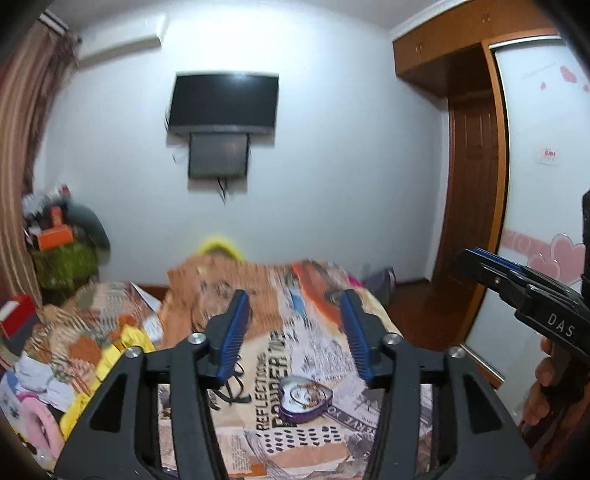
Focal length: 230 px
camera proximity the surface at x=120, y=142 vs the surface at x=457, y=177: The surface at x=120, y=142.
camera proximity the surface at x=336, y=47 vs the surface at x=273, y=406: The surface at x=273, y=406.
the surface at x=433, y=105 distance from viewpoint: 1.71 m.
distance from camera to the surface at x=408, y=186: 1.84 m.
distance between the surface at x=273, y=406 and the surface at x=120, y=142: 1.78 m.
